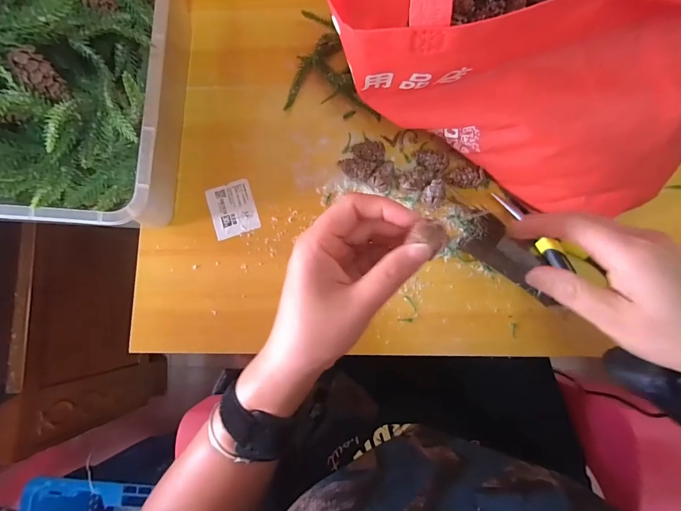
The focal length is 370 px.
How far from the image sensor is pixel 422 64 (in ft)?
0.825

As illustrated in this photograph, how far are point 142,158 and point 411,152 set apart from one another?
0.261 metres

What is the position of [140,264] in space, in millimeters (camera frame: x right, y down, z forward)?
(-213, 9, 391)

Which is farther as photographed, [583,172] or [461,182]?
[461,182]

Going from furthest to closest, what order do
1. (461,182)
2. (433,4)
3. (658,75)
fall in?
(461,182) → (658,75) → (433,4)

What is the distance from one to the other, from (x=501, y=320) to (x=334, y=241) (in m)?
0.242

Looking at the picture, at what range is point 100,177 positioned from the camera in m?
0.289

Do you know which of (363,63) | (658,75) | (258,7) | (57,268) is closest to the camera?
(363,63)

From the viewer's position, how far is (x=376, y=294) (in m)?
0.203

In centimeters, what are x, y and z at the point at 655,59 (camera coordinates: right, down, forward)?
(24.3, -15.1, 28.2)

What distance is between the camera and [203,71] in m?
0.426

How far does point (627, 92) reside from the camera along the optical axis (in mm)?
282

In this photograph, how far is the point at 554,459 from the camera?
423 mm

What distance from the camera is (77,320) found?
0.614 m

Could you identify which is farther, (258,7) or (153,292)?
(258,7)

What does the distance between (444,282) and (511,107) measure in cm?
17.3

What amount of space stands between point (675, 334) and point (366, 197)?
18.8 centimetres

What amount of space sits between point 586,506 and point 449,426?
279 mm

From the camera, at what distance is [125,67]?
296 millimetres

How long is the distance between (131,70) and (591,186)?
404mm

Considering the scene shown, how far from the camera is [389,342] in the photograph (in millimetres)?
369

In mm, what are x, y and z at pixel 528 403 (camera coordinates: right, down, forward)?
(230, 182, 448)

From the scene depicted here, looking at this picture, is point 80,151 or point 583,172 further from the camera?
point 583,172
